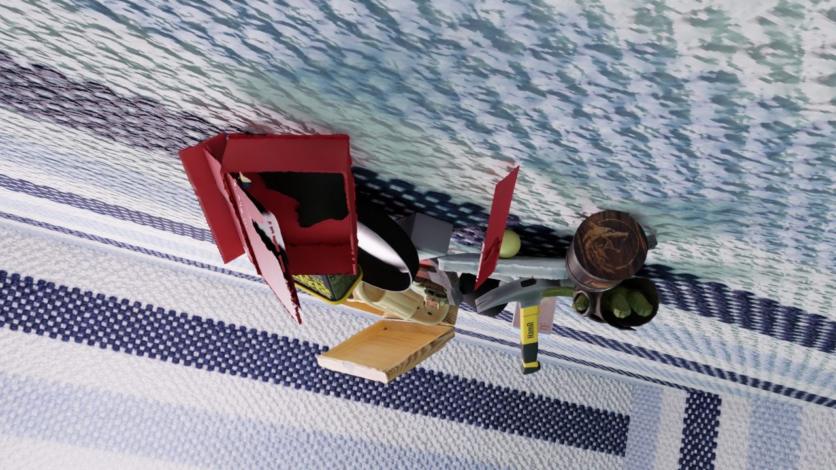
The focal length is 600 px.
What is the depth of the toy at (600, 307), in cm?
91.4
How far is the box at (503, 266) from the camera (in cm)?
90.3
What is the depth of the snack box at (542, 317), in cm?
121.3
